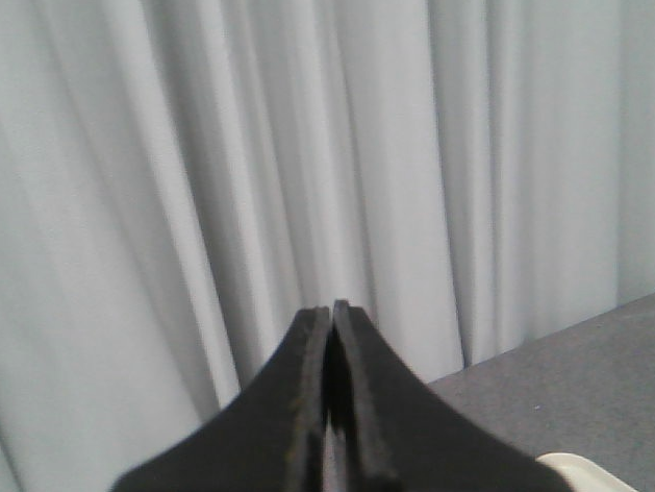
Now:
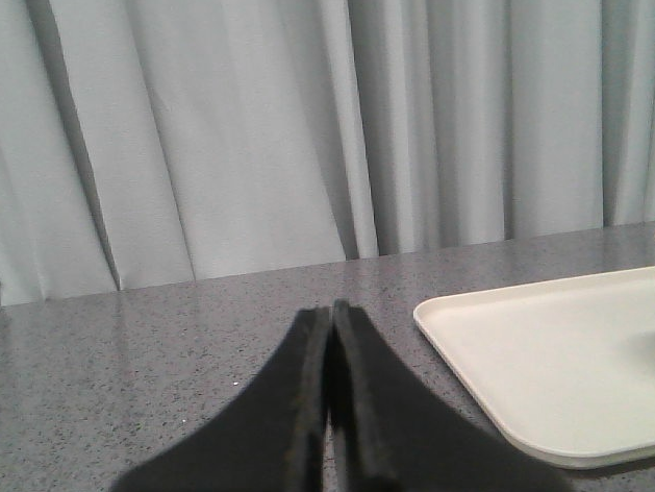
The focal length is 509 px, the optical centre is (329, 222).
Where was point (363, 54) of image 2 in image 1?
[216, 240]
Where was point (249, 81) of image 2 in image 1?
[86, 303]
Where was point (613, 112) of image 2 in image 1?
[461, 256]
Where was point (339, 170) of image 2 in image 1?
[204, 364]
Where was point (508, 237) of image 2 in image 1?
hidden
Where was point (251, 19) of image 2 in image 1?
[80, 238]
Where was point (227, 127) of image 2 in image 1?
[65, 353]
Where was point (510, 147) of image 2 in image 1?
[374, 299]
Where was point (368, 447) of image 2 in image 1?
on the gripper
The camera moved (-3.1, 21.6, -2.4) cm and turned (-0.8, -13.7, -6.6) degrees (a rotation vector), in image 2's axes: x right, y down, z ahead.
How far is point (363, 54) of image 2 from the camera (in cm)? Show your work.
In image 1: (216, 240)
Lens distortion: small
Corrected for the turn = (216, 240) rotated by (0.8, 13.7, 6.6) degrees = (338, 227)
Shift in y = 227 - 54 = 173 px
Pixels from centre = 227 - 222 = 5 px
Depth = (focal length * move down - pixels from centre * move ahead) / shift = (509 * 21.6 - 5 * (-2.4)) / 173 = (10994.4 - (-12)) / 173 = 11006.4 / 173 = 63.6 cm
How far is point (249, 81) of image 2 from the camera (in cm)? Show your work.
In image 1: (86, 303)
Lens distortion: small
Corrected for the turn = (86, 303) rotated by (0.8, 13.7, 6.6) degrees = (216, 270)
Shift in y = 270 - 81 = 189 px
Pixels from centre = 270 - 222 = 48 px
Depth = (focal length * move down - pixels from centre * move ahead) / shift = (509 * 21.6 - 48 * (-2.4)) / 189 = (10994.4 - (-115.2)) / 189 = 11109.6 / 189 = 58.8 cm
